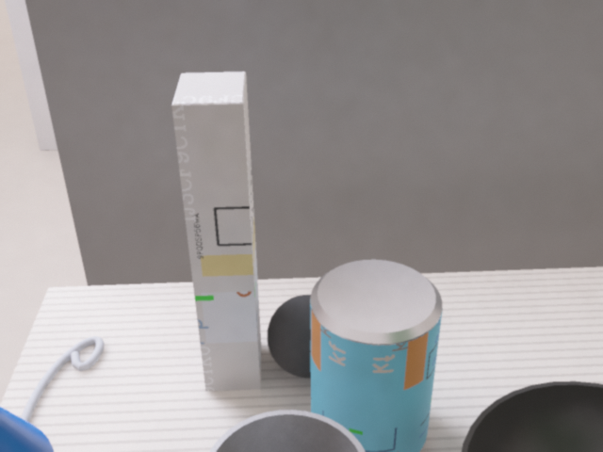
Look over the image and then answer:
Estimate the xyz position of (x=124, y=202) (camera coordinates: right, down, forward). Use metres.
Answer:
(-0.172, -0.023, 0.696)

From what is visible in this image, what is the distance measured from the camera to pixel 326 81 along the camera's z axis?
25.12 inches

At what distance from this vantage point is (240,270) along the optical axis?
0.433 meters

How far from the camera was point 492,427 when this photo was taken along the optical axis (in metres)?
0.411

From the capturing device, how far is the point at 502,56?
63.3cm

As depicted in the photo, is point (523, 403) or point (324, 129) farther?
point (324, 129)

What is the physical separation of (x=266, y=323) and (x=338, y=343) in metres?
0.174

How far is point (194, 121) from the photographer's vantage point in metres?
0.379

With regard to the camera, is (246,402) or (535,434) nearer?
(535,434)

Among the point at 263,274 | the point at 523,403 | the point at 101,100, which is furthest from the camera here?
the point at 263,274

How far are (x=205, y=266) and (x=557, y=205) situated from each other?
0.432 m

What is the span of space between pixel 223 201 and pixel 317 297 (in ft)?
0.248

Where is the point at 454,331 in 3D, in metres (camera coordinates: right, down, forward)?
(0.115, 0.080, 0.536)

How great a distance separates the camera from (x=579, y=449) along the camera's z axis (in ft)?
1.394

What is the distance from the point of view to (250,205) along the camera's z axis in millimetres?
416

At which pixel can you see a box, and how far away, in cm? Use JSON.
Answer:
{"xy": [220, 224], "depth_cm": 41.5}

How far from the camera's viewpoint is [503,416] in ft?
1.366

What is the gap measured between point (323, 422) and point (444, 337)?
0.199 metres
